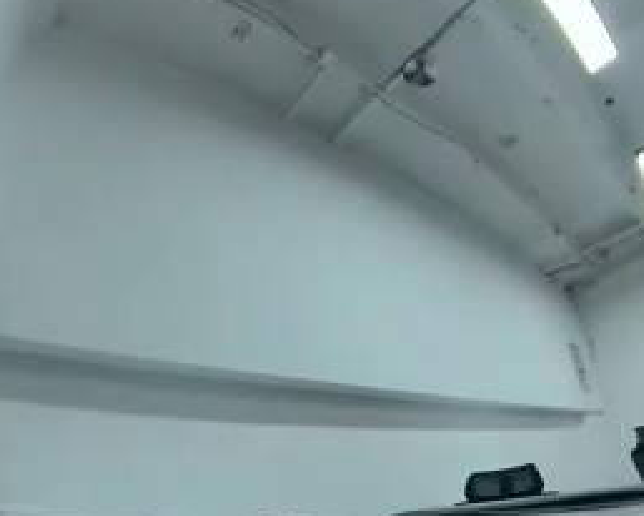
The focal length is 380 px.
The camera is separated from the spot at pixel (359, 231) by 208.6 cm.
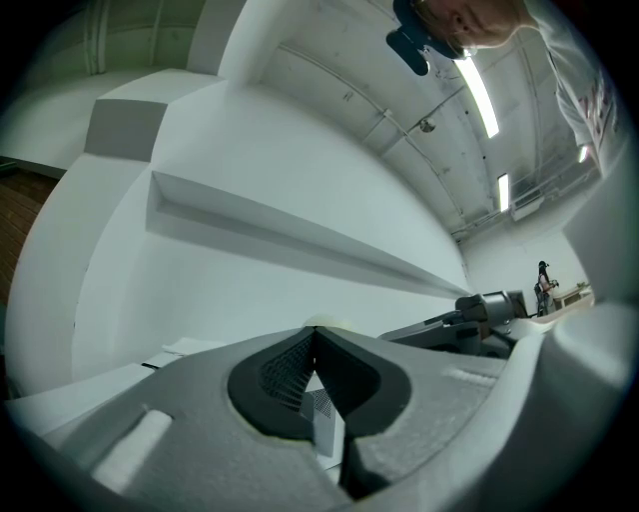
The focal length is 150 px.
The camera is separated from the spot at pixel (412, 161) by 180.2 cm.
